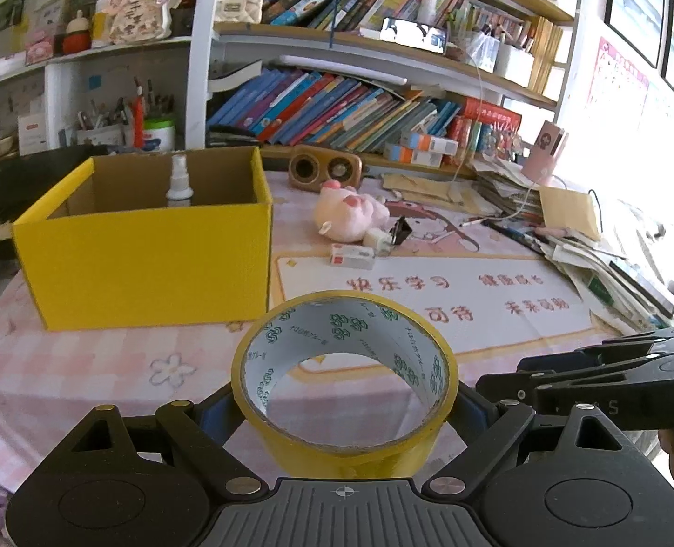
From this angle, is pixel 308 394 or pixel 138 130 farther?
pixel 138 130

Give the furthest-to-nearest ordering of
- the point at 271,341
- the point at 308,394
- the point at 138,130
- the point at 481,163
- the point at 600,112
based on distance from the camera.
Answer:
the point at 600,112
the point at 481,163
the point at 138,130
the point at 308,394
the point at 271,341

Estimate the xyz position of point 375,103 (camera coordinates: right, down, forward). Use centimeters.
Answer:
(9.3, -42.2, 78.7)

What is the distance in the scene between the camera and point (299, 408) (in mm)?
258

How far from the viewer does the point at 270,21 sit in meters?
0.605

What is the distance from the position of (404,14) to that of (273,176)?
1.701 feet

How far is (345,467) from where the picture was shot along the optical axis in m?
0.093

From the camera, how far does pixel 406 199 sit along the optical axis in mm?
693

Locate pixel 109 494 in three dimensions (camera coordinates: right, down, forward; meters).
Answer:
(-0.045, 0.042, 0.046)

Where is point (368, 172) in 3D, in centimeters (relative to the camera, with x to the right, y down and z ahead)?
(7.6, -25.0, 83.6)

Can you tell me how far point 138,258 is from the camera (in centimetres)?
25.2

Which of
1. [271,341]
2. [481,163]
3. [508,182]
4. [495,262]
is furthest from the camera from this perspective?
[481,163]

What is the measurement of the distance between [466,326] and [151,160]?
440 millimetres

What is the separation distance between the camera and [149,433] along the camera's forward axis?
0.258 feet

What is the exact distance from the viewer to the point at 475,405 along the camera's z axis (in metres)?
0.102

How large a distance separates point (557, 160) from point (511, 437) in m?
0.869

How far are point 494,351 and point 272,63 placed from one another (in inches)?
29.56

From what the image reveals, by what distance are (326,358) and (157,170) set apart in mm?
329

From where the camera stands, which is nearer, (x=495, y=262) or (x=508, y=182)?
(x=495, y=262)

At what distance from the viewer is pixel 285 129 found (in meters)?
0.774

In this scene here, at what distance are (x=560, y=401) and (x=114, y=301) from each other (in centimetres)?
32.9

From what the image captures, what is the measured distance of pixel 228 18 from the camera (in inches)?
21.56

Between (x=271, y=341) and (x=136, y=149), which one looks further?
(x=136, y=149)
